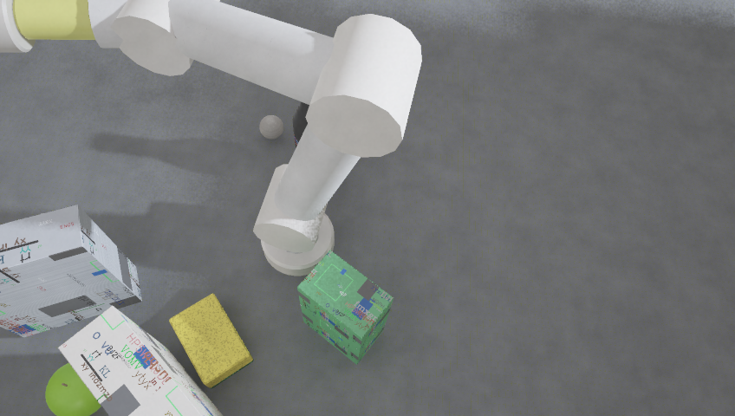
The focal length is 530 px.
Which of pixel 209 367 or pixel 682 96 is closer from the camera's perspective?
pixel 209 367

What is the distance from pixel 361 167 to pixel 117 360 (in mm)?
483

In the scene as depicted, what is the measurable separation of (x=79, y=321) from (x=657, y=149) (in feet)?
3.188

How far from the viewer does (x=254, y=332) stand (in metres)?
0.750

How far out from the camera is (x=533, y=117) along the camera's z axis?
3.124 ft

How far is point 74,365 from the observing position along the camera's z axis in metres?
0.521

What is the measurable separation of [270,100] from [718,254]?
2.569 feet

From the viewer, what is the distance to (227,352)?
697 millimetres

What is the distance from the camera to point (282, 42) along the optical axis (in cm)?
46.6

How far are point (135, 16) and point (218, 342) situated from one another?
41.0 cm

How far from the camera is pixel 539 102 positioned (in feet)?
3.177

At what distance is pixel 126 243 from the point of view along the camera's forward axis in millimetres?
800

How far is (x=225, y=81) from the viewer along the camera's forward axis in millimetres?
951

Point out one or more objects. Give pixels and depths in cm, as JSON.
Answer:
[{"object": "box", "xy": [60, 272], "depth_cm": 61.2}, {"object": "ball", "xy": [271, 126], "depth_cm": 86.8}, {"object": "sponge", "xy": [211, 341], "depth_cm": 70.2}]

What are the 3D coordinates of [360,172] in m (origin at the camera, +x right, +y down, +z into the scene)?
(-0.011, -0.060, 0.880)

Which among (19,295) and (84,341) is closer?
(84,341)

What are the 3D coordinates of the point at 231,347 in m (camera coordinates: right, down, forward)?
(-0.179, 0.184, 0.700)
